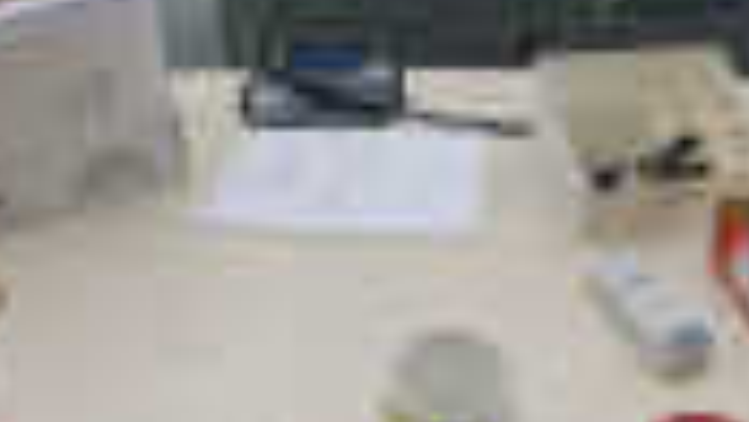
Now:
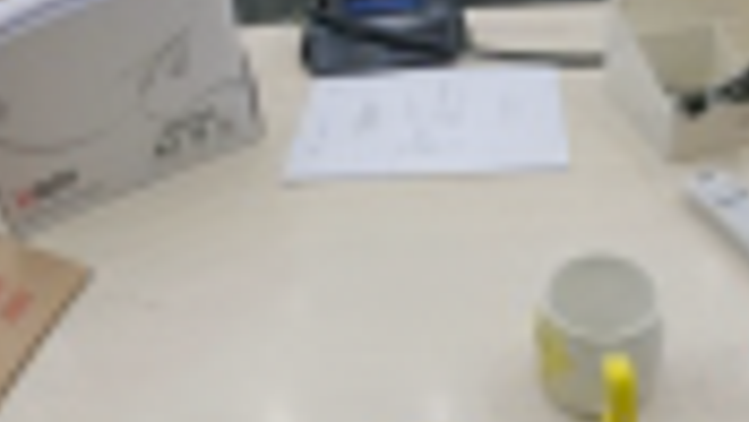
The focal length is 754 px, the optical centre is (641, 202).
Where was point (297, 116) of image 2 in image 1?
[222, 163]
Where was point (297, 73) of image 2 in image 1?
[233, 121]
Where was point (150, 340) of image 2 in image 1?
[44, 365]
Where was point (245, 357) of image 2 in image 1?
[122, 394]
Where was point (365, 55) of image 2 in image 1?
[303, 109]
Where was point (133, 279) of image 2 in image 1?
[41, 305]
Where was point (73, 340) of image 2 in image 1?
out of view
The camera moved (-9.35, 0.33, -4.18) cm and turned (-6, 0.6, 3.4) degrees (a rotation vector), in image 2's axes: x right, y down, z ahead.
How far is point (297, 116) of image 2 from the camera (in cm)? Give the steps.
Same point in image 1: (222, 163)
Lens distortion: too large to triangulate
Depth by eye ≈ 78.8 cm
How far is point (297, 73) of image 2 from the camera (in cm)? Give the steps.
Same point in image 1: (233, 121)
Lens distortion: too large to triangulate
Depth by eye ≈ 86.2 cm
